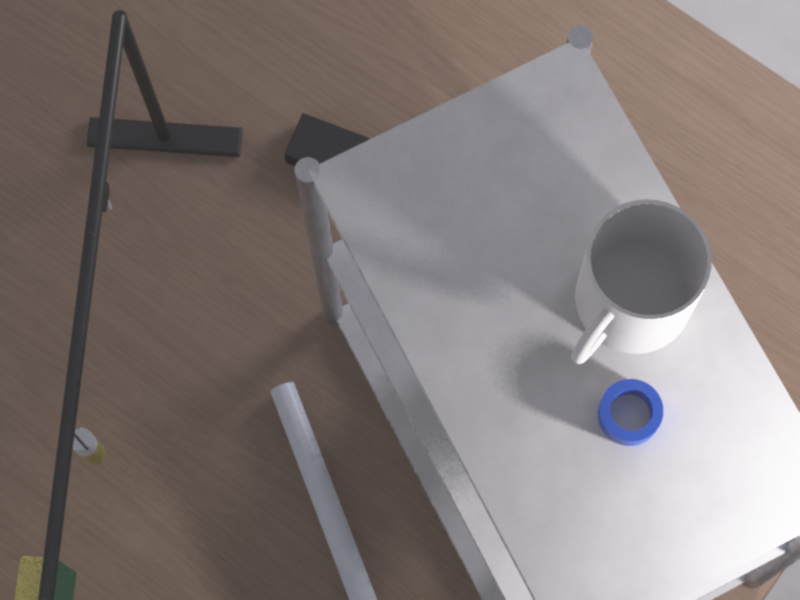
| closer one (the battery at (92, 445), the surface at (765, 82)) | the battery at (92, 445) |
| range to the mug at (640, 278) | 1.47 meters |
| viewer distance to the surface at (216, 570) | 1.87 meters |
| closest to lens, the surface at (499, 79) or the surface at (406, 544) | the surface at (499, 79) |
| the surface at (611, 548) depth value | 1.42 meters |
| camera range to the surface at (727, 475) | 1.44 meters |
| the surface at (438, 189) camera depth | 1.50 meters |
